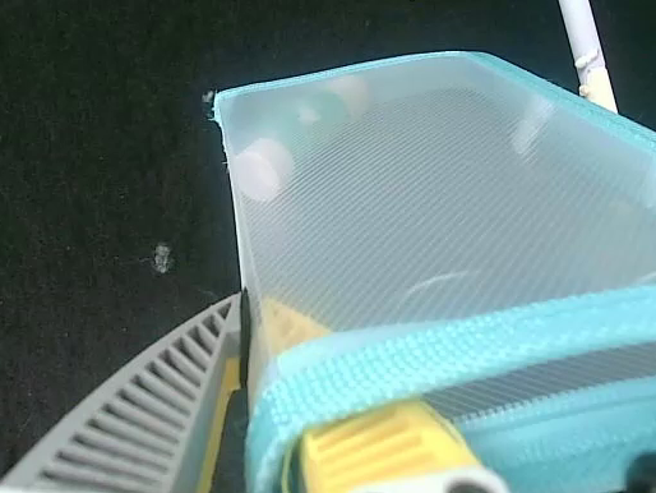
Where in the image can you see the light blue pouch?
(451, 208)

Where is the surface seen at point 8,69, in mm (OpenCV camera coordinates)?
(-155, -86, 275)

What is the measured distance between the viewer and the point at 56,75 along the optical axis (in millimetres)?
276

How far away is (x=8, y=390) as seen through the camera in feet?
0.943

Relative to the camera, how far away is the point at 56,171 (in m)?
0.279

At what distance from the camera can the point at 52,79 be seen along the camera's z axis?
27.6cm

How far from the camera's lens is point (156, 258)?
0.283 meters

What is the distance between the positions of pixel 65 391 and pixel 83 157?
11.6 centimetres

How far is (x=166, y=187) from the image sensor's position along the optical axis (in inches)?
11.05

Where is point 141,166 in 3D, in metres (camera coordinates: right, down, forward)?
(-0.091, -0.039, 0.280)

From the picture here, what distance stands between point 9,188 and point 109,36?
0.089 metres

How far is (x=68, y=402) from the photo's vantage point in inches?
11.36

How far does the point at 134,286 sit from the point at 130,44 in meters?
0.118

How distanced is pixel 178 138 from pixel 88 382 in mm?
128

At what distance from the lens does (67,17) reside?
0.899 feet
